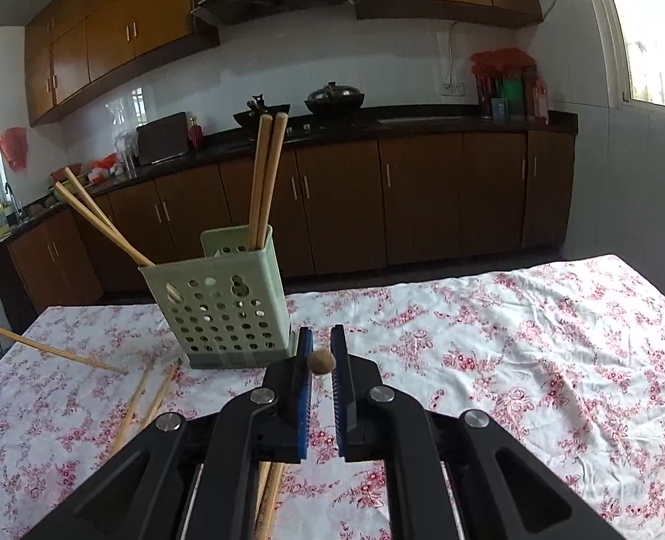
The pale green perforated utensil holder at (x=223, y=307) is it farther from camera than pixel (x=443, y=118)?
a) Yes b) No

b)

What distance separates the table at (x=544, y=358) from the camera?
a) 41.3 cm b) 26.0 cm

b)

Find the distance between pixel (x=433, y=354) and the camera.
a) 31.0 cm b) 15.5 cm

a)

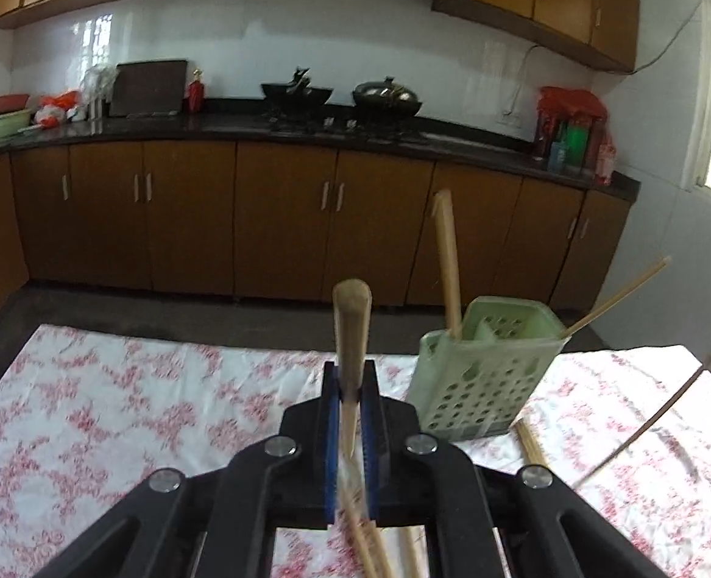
The floral tablecloth at (x=106, y=420) is it farther from camera than pixel (x=412, y=140)?
a) No b) Yes

a)

What distance separates the green perforated utensil holder at (x=479, y=371) from the camera?
a) 46.6 cm b) 20.6 cm c) 70.1 cm d) 31.0 cm

d)

Find the distance between pixel (x=346, y=276) and the camera.
a) 158.4 cm b) 72.4 cm c) 346.5 cm

a)

